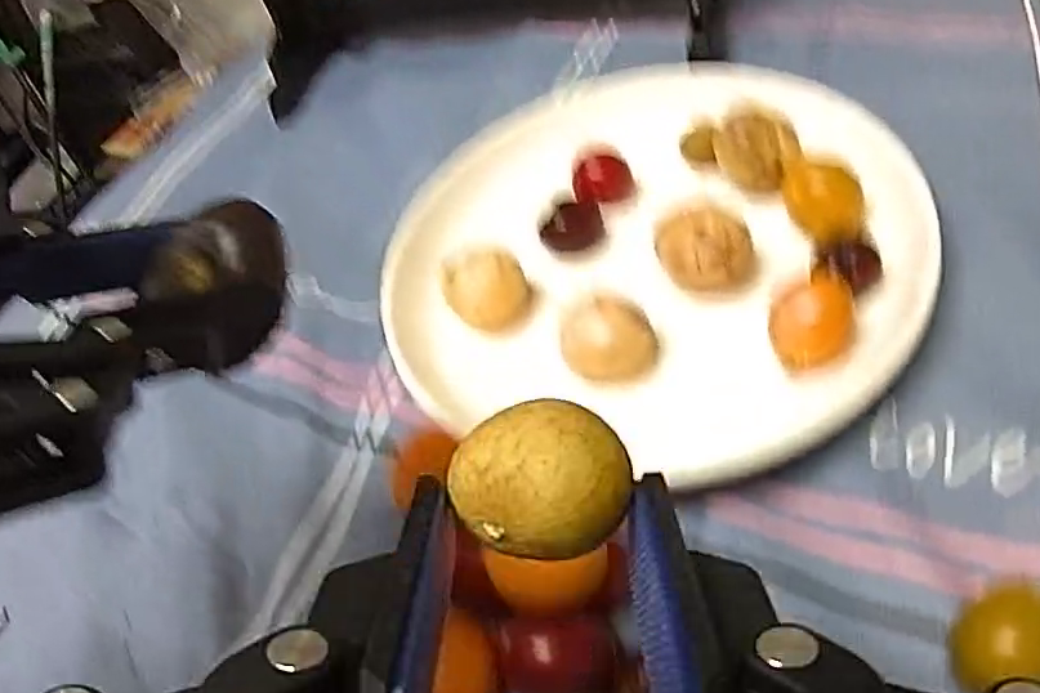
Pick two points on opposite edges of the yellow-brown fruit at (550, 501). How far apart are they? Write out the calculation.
Actual size ≈ 2.5 cm
Endpoints: (505, 410), (578, 556)
Apparent size = √((578 − 505)² + (556 − 410)²) = 163 px
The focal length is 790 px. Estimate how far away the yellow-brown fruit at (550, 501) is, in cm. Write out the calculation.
Distance = focal length × actual size / apparent size = 790 × 2.5 / 163 = 12.1 cm
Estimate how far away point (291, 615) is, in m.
0.30
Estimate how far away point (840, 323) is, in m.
0.29
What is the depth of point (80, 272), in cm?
18.6
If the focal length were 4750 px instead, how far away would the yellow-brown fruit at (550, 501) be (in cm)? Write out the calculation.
Distance = focal length × actual size / apparent size = 4750 × 2.5 / 163 = 72.9 cm
